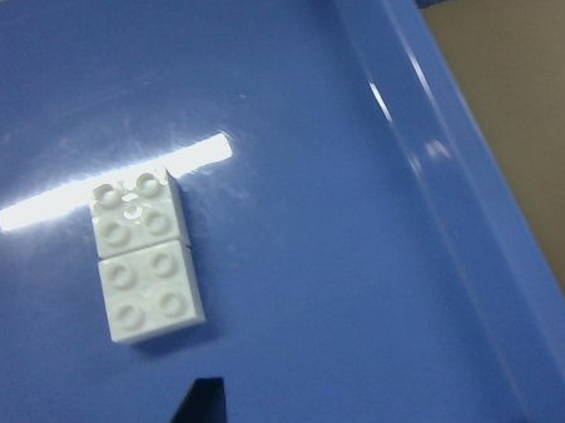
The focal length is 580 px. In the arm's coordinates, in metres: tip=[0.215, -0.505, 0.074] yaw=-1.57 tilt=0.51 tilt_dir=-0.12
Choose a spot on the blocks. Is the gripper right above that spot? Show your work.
Blocks: pixel (143, 258)
Going straight down, the gripper lands at: (374, 399)
Offset right in the picture ≈ -0.091 m
Offset up in the picture ≈ 0.052 m
Picture right, in the arm's axes = (cos(yaw), sin(yaw)) = (cos(-1.57), sin(-1.57)) = (0.001, -1.000)
Picture up, in the arm's axes = (-sin(yaw), cos(yaw)) = (1.000, 0.001)
Move = offset right × picture right + offset up × picture up = -0.091 × (0.001, -1.000) + 0.052 × (1.000, 0.001) = (0.052, 0.091) m
New position = tip + move = (0.215, -0.505) + (0.052, 0.091) = (0.267, -0.414) m
Distance to move = √(0.052² + 0.091²) = 0.105 m
Lined up (within 0.02 m)? 0.105 ≥ 0.02, so no
